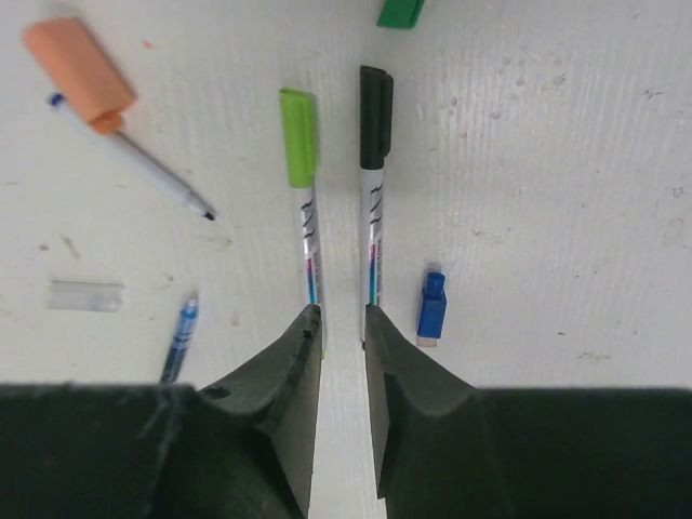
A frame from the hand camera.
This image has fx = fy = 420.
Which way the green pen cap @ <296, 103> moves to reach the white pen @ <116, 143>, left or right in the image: left.
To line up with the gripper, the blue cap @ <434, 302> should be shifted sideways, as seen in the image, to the left.
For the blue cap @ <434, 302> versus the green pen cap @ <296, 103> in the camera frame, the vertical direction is down.
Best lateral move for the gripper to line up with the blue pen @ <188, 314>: left.
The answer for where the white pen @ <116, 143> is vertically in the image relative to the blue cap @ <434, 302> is up.
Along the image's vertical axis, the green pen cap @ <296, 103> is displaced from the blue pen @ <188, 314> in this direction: up.
